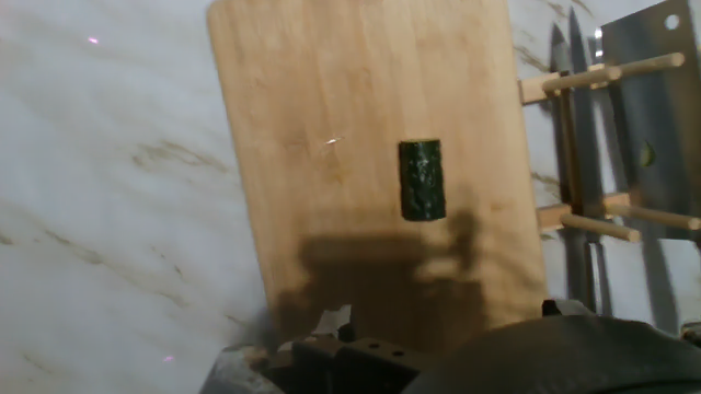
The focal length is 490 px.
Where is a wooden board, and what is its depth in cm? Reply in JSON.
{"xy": [354, 76], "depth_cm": 39.5}
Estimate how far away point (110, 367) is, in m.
0.41
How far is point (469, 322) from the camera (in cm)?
42.6
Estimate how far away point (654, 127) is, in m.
0.39
